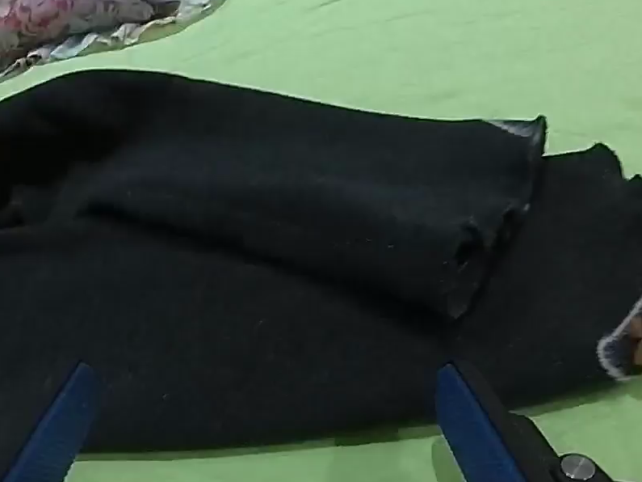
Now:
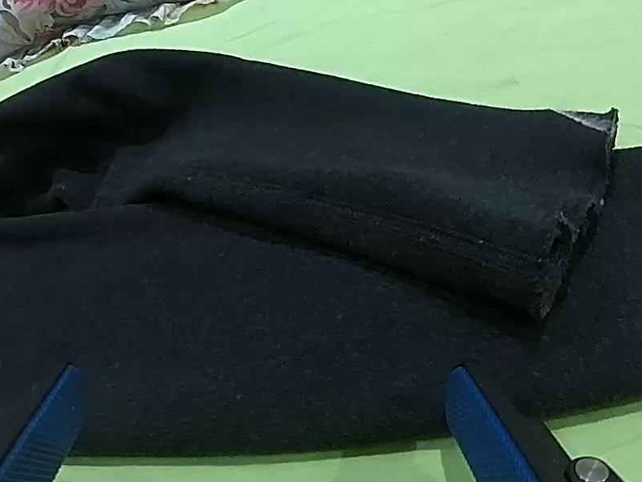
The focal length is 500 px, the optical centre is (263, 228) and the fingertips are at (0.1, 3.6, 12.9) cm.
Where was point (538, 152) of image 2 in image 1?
[463, 160]
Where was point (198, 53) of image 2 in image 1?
[149, 73]
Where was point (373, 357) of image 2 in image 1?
[290, 359]
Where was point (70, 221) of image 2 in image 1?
[26, 235]
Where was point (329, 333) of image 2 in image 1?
[250, 337]
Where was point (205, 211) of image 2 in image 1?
[144, 225]
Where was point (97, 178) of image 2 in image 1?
[51, 194]
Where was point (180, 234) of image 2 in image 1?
[122, 247]
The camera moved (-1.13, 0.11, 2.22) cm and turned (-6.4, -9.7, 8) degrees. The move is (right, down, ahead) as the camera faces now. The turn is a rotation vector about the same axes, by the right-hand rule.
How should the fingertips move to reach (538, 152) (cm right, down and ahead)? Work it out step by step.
In image 1: (463, 160)
Lens distortion: too large to triangulate
Estimated depth ≈ 16.8 cm
Right of the camera ≈ 10.5 cm
Down from the camera ≈ -2.9 cm
Offset = (right, down, depth) − fingertips = (10.5, -2.9, 16.8) − (0.1, 3.6, 12.9) = (10.4, -6.5, 3.9) cm
Between the fingers? no
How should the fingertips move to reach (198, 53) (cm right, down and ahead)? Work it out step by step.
In image 1: (149, 73)
Lens distortion: too large to triangulate
Estimated depth ≈ 28.7 cm
Right of the camera ≈ -4.0 cm
Down from the camera ≈ -10.5 cm
Offset = (right, down, depth) − fingertips = (-4.0, -10.5, 28.7) − (0.1, 3.6, 12.9) = (-4.1, -14.1, 15.8) cm
Between the fingers? no
